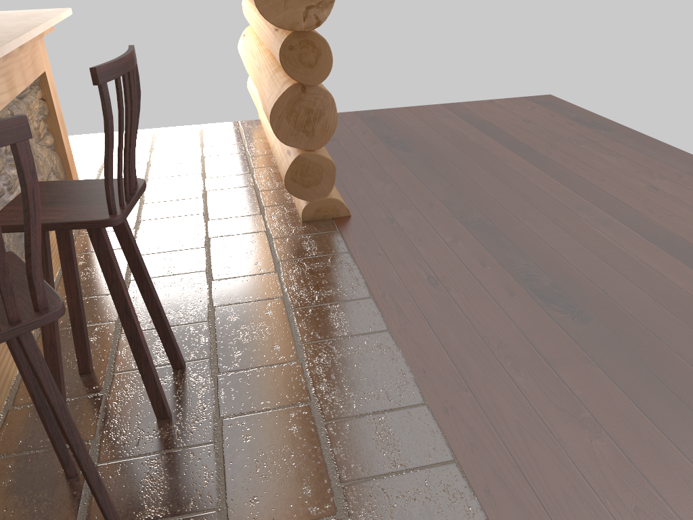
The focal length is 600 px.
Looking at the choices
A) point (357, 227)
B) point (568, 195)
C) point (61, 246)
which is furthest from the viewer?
point (568, 195)

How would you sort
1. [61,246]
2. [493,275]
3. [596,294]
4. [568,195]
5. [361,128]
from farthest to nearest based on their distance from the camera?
[361,128]
[568,195]
[493,275]
[596,294]
[61,246]

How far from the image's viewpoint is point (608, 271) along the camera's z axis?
127 inches

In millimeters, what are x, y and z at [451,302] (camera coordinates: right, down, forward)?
(522, 211, 2997)

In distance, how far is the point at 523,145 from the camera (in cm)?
516

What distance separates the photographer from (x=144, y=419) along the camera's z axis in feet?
7.61

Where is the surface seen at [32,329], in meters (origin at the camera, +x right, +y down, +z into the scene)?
(-0.74, 0.16, 1.40)

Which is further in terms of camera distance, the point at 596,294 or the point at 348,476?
the point at 596,294

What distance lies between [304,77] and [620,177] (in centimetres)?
252

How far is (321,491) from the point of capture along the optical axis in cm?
200

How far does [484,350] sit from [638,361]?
0.64m

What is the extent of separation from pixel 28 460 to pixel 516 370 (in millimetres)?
1904

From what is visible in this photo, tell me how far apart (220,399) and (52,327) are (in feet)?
2.25

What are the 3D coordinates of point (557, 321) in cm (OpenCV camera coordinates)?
(99, 29, 282)

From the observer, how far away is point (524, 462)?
2.08m

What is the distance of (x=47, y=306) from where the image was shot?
4.73ft

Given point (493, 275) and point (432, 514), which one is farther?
point (493, 275)

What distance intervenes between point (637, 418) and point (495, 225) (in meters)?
1.74

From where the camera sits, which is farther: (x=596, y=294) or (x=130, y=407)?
(x=596, y=294)

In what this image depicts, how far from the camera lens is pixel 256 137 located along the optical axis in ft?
18.3

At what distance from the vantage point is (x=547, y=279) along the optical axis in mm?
3169

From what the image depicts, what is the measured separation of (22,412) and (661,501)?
2.34 meters

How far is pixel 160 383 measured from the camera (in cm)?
228
